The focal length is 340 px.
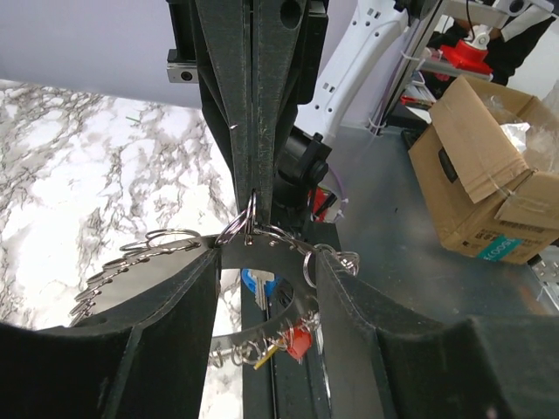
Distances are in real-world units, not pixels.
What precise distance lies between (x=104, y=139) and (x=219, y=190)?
0.226m

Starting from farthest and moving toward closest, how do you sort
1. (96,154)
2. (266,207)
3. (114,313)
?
(96,154)
(266,207)
(114,313)

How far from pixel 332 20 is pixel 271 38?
623mm

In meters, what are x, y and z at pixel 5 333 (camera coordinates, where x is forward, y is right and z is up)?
(0.038, -0.031, -0.014)

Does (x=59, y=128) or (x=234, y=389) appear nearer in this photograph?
(x=234, y=389)

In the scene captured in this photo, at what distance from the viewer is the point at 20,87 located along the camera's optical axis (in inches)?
24.87

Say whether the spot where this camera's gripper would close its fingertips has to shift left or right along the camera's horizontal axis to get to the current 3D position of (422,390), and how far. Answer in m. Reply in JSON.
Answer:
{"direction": "right", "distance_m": 0.025}

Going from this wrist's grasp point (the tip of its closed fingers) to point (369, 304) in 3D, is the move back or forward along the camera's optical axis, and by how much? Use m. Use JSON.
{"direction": "back", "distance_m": 0.063}

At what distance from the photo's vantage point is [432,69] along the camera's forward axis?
1.240m

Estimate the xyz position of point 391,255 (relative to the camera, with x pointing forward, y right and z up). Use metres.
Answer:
(0.570, 0.183, -0.070)

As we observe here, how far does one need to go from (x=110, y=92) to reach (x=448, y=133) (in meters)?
0.676

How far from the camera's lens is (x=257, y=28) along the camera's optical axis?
4.96 inches

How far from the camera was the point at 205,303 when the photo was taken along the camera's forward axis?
117 mm

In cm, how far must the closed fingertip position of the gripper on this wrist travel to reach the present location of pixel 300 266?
3.0

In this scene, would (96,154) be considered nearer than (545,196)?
No

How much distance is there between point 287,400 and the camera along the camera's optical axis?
0.388 metres

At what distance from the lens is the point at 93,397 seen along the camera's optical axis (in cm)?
5.5

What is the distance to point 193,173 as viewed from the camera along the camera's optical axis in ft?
1.939

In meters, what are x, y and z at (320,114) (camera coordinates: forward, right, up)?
(0.468, 0.052, 0.135)

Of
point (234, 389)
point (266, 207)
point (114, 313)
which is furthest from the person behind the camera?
point (234, 389)

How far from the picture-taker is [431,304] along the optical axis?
523 millimetres

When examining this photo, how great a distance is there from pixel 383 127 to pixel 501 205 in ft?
1.272

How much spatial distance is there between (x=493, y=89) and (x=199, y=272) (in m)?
0.702

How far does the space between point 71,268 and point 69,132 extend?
281mm

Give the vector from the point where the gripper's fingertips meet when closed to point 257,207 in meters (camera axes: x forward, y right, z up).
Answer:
(-0.005, -0.004, 0.021)

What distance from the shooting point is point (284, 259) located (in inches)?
6.67
